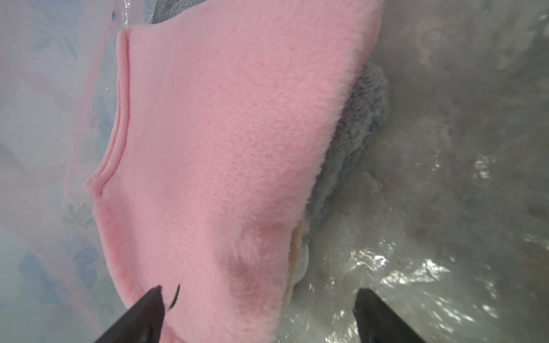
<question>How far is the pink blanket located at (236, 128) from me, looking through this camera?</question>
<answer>116mm.</answer>
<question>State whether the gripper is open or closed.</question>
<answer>Open</answer>
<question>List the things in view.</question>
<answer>Pink cloth, grey cloth, translucent plastic-like material, grey surface, gripper fingertips</answer>
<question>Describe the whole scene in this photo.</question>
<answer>A soft pink cloth lies draped over a fuzzy grey cloth on a shiny grey surface. Translucent plastic-like material is visible along the left side. Two dark, blurry gripper fingertips show at the bottom edge.</answer>
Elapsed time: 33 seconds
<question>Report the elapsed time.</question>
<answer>The elapsed time is 33 seconds.</answer>
